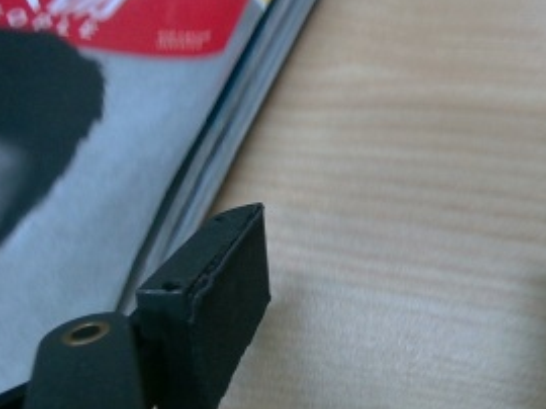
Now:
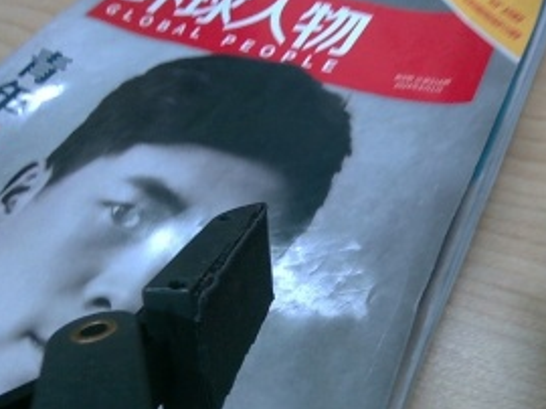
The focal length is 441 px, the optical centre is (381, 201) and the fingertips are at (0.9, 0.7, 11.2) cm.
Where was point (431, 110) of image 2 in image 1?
[188, 64]
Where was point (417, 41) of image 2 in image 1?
out of view
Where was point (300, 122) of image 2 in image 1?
[47, 91]
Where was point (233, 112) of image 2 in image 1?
out of view
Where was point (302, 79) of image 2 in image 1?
[55, 46]
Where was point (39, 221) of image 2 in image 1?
out of view
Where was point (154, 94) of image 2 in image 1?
out of view
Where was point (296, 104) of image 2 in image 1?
[46, 73]
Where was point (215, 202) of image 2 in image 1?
out of view
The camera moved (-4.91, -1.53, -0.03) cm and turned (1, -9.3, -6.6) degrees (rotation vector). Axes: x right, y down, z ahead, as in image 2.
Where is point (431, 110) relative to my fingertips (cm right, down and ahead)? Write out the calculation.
Same point in image 1: (188, 64)
Lens distortion: small
Without the rotation = (188, 64) rotated by (-1, 9.3, 6.6) degrees = (284, 63)
Parallax in x = 284 - 431 = -147 px
Pixels from centre = 284 - 381 = -97 px
Depth = (focal length · move right - pixels from centre · move ahead) / parallax = (441 · (-4.91) - (-97) · (-0.03)) / (-147) = (-2165.31 - 2.91) / (-147) = -2168.22 / (-147) = 14.7 cm
Right of the camera = (x - centre x) · depth / focal length = (431 - 381) · 14.7 / 441 = 1.7 cm
Down from the camera = (y - centre y) · depth / focal length = (110 - 201) · 14.7 / 441 = -3.0 cm
Offset = (right, down, depth) - fingertips = (1.7, -3.0, 14.7) - (0.9, 0.7, 11.2) = (0.8, -3.7, 3.5) cm
Between the fingers? no
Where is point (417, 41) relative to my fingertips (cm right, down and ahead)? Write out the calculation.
Same point in image 1: out of view, so can't triangulate
Depth by eye ≈ 17.1 cm
Right of the camera = (x - centre x) · depth / focal length = (417 - 381) · 17.1 / 441 = 1.4 cm
Down from the camera = (y - centre y) · depth / focal length = (41 - 201) · 17.1 / 441 = -6.2 cm
Offset = (right, down, depth) - fingertips = (1.4, -6.2, 17.1) - (0.9, 0.7, 11.2) = (0.5, -6.9, 5.9) cm
Between the fingers? no
